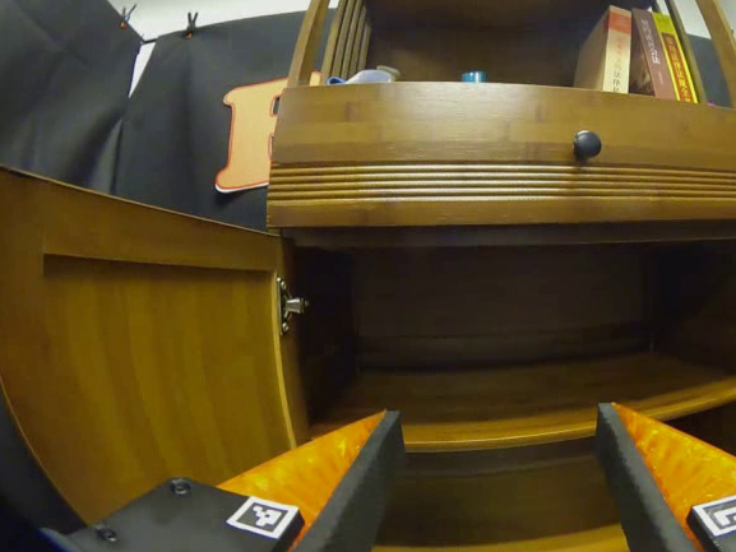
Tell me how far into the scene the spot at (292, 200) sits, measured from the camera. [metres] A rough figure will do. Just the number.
0.34
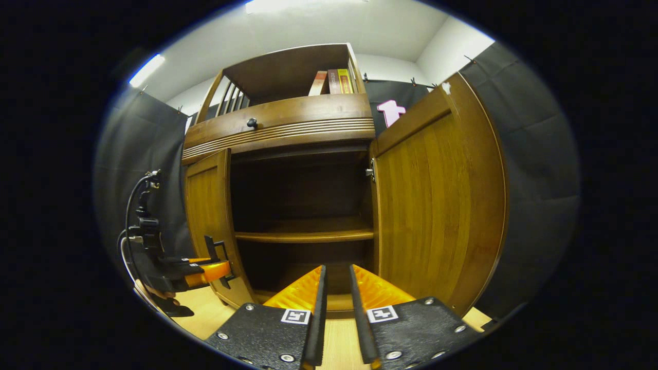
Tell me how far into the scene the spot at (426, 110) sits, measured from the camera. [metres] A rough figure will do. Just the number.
0.14
